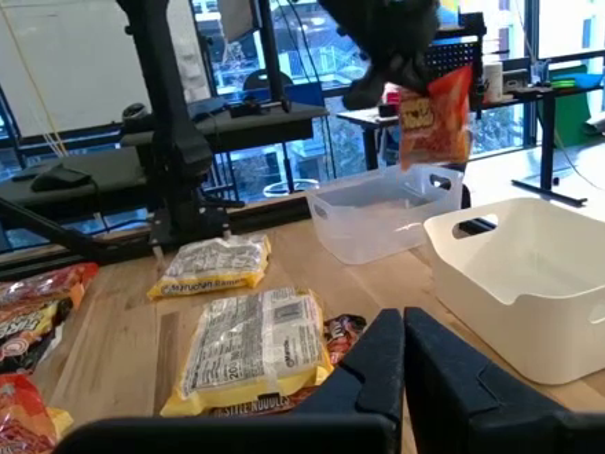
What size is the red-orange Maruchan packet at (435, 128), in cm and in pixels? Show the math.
True size ≈ 10.9 cm
Endpoints: (435, 80), (435, 163)
Size in the image = 163 - 80 = 83 px
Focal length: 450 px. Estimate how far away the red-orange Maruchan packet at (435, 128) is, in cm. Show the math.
Depth = focal length · true size / size in the image = 450 · 10.9 / 83 = 59.1 cm
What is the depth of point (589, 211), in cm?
290.8
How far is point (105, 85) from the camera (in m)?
2.524
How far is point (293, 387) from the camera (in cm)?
30.0
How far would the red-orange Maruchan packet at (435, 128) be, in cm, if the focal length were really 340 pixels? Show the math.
Depth = focal length · true size / size in the image = 340 · 10.9 / 83 = 44.7 cm
